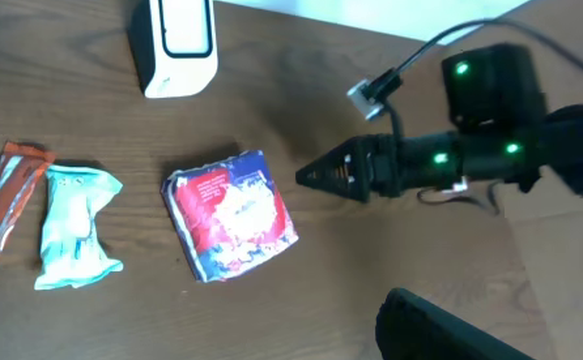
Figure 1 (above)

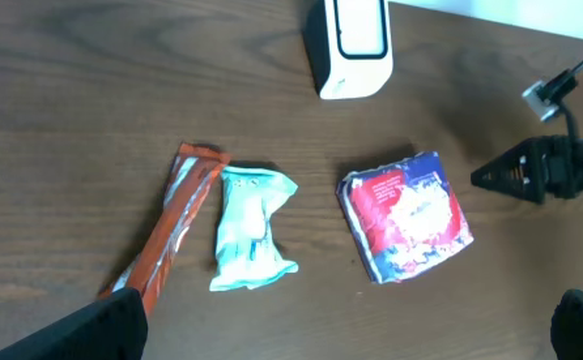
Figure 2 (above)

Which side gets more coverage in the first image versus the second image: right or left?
right
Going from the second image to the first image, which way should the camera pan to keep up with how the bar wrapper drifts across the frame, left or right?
left
